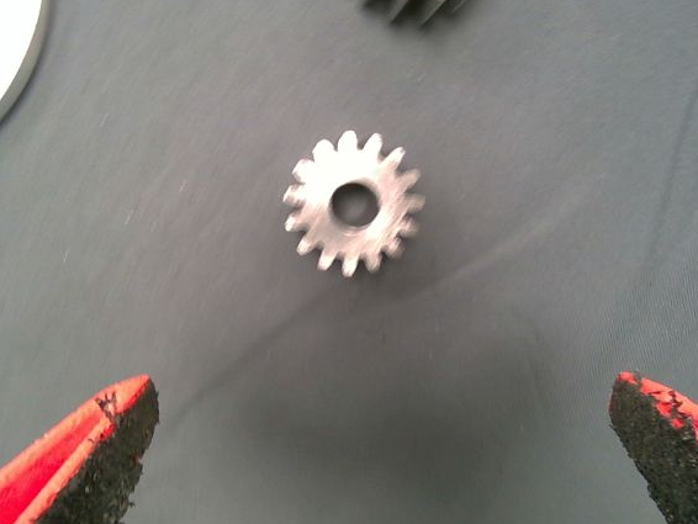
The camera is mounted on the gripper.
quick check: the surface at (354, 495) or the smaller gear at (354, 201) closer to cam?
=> It looks like the smaller gear at (354, 201) is nearer.
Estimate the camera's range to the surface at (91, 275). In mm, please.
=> That's 155 millimeters.
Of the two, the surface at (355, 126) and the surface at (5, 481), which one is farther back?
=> The surface at (355, 126), by depth.
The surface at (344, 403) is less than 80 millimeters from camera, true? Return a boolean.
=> False
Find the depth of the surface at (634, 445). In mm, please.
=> Roughly 89 millimeters.
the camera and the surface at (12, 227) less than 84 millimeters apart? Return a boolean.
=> False
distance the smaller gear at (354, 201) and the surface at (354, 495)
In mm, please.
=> My estimate is 112 millimeters.
